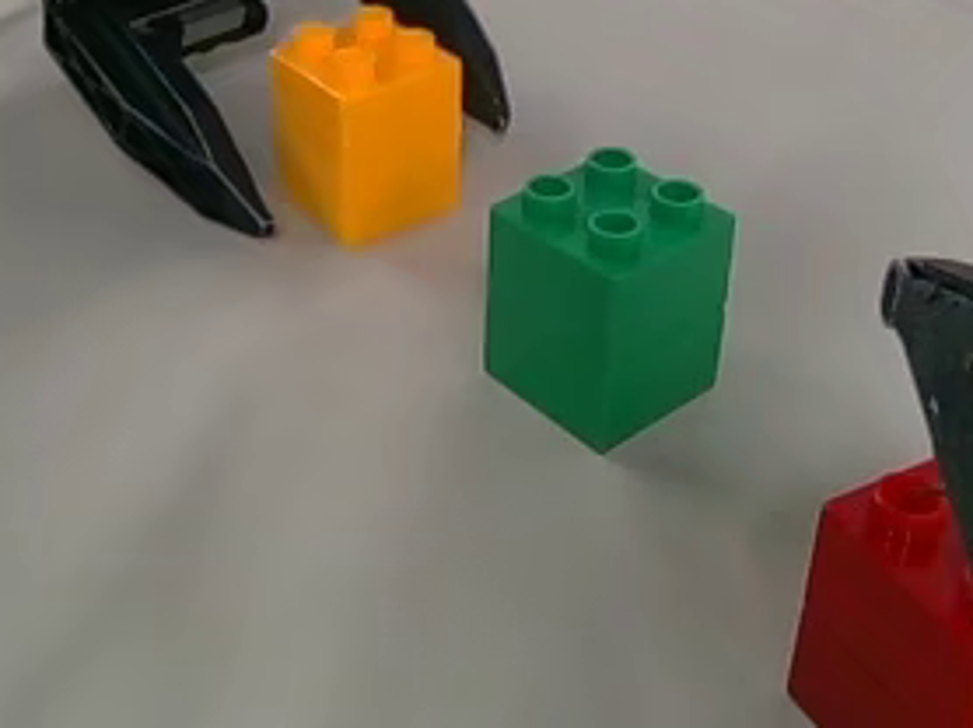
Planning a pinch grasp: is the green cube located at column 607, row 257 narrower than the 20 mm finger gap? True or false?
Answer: False.
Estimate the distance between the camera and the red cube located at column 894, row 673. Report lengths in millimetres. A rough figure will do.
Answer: Roughly 177 mm.
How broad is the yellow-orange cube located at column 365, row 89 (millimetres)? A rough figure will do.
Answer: About 42 mm across.
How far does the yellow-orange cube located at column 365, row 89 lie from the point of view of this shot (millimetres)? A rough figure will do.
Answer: Looks like 290 mm.
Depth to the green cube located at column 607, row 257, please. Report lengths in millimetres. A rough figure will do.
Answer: That's 235 mm.
